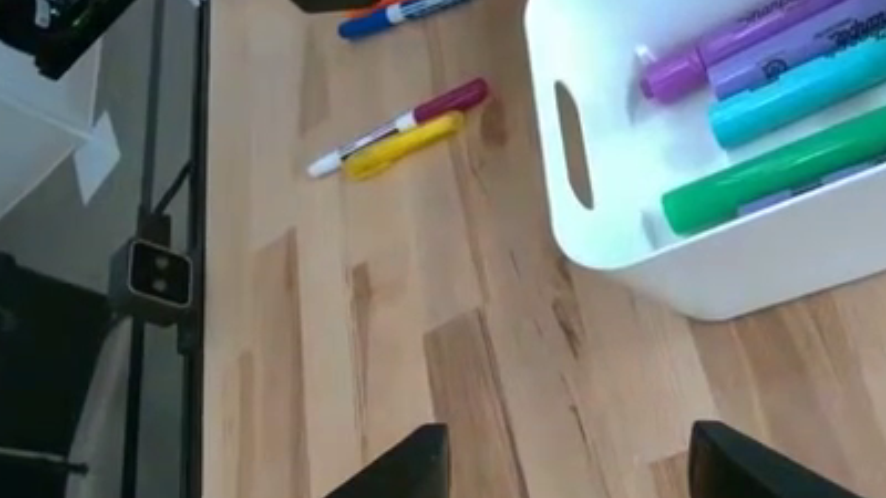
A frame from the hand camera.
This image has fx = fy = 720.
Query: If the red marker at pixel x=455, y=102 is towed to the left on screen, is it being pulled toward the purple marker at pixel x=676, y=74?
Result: no
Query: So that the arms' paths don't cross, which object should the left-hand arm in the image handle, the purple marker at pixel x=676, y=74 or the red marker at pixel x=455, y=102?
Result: the red marker
